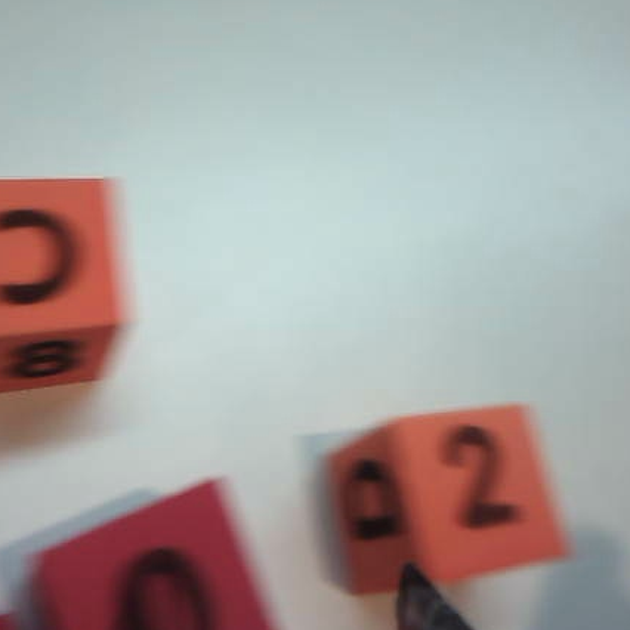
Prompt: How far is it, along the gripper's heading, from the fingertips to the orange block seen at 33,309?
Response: The along-axis distance from the fingertips to the orange block seen at 33,309 works out to 3.9 inches.

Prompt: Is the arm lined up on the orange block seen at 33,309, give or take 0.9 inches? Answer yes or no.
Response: No.

